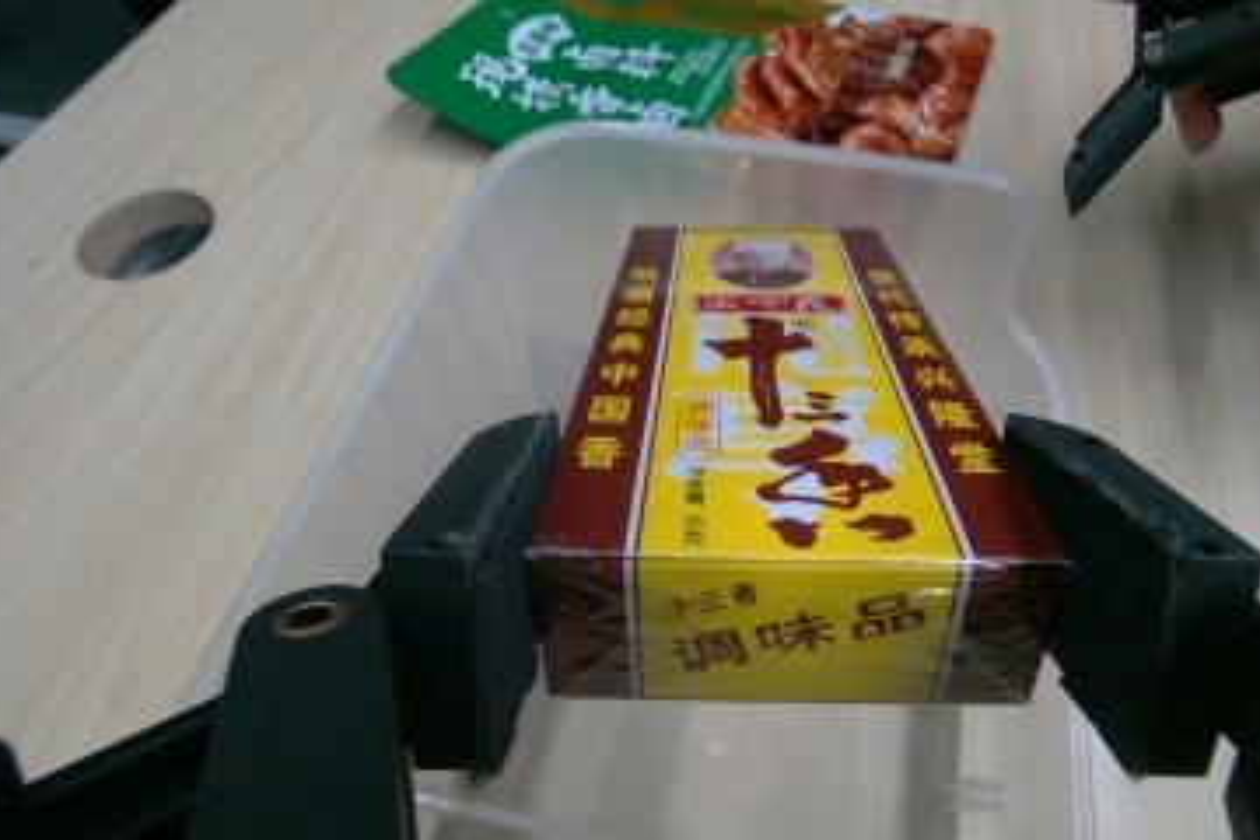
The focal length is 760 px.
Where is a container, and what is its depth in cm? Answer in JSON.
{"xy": [628, 768], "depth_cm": 18.9}
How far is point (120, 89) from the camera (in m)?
0.346
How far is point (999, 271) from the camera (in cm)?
18.6
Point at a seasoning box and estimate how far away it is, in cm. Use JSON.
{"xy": [792, 551], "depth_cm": 7.7}
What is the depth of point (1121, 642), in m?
0.072
